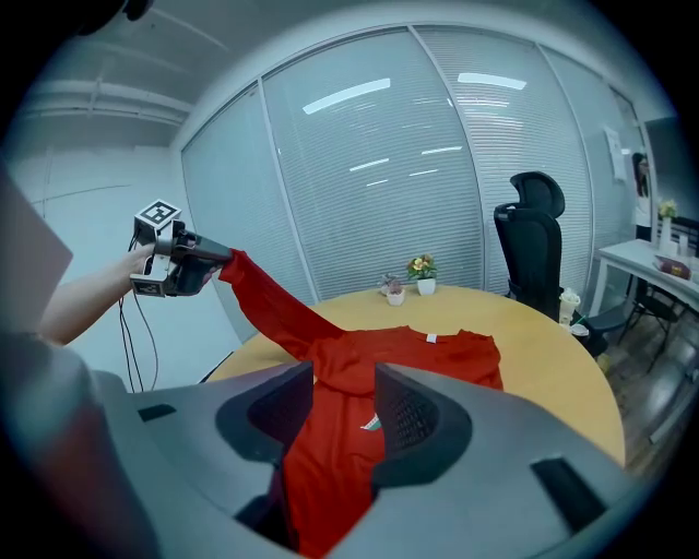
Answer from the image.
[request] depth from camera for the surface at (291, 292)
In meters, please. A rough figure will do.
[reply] 1.14 m
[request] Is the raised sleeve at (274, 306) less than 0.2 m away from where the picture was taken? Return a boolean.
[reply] false
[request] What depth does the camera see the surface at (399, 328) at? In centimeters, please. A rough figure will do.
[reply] 43 cm
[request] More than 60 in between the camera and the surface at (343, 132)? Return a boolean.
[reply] false
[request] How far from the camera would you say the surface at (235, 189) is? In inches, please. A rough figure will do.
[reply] 38 in
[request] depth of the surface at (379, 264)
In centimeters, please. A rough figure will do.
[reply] 95 cm
